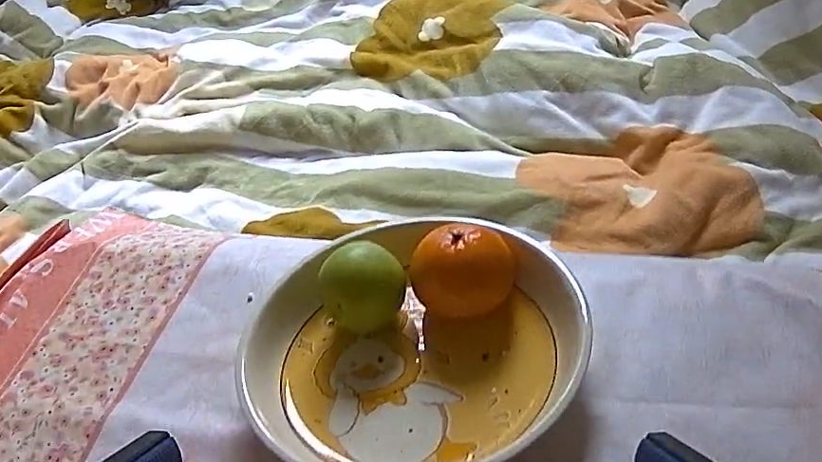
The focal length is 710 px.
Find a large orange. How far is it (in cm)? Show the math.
Location: (463, 267)
Edge pixels: (409, 270), (515, 270)
Apparent span = 515 − 409 = 106 px
Real span ≈ 6.2 cm
Distance = focal length × real span ÷ apparent span = 710 × 6.2 ÷ 106 = 41.5 cm
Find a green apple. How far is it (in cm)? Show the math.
Location: (363, 281)
Edge pixels: (342, 245), (383, 326)
Apparent span = √((383 − 342)² + (326 − 245)²) = 91 px
Real span ≈ 5.4 cm
Distance = focal length × real span ÷ apparent span = 710 × 5.4 ÷ 91 = 42.1 cm
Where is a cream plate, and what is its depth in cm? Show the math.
Location: (420, 405)
Edge pixels: (245, 410), (583, 297)
Apparent span = √((583 − 245)² + (410 − 297)²) = 356 px
Real span ≈ 19.7 cm
Distance = focal length × real span ÷ apparent span = 710 × 19.7 ÷ 356 = 39.3 cm
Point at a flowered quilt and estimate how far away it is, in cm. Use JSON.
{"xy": [726, 105], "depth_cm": 80.5}
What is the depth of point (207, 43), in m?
1.22
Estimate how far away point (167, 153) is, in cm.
103.2
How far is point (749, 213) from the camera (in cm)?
69.8
